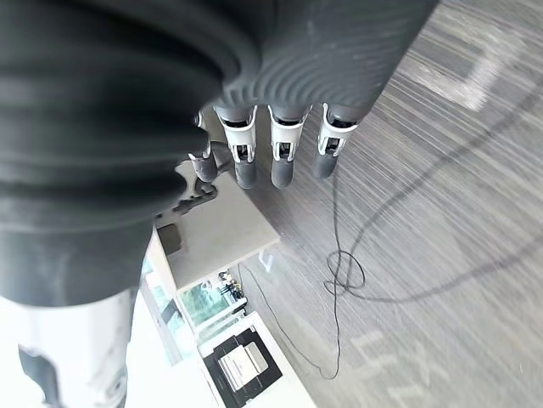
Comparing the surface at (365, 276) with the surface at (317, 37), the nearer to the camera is the surface at (317, 37).
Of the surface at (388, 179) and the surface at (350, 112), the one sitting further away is the surface at (388, 179).
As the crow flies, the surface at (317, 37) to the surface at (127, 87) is 0.05 metres.
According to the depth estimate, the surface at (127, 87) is 0.05 metres from the camera.
